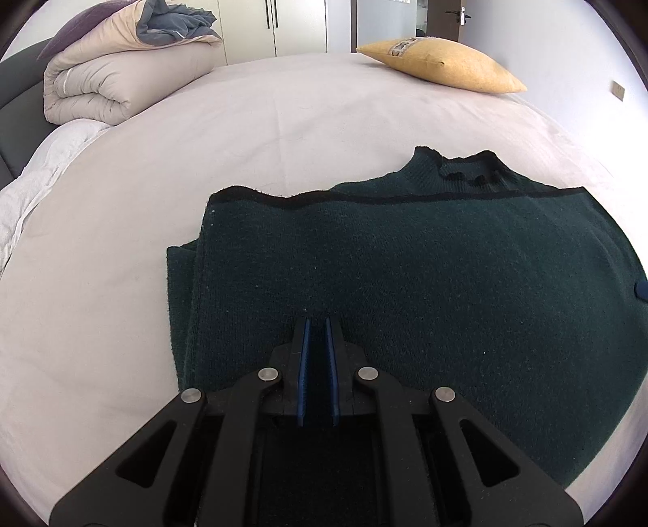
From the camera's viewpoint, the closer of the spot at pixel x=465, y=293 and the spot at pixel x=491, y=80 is the spot at pixel x=465, y=293.
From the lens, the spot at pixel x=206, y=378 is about 10.4 cm away.
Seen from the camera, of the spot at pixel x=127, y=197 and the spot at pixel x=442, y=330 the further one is the spot at pixel x=127, y=197.
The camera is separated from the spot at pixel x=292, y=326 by 12.4 cm.
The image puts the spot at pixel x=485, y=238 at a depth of 15.3 cm.
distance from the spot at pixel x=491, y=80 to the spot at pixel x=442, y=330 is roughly 78.4 cm
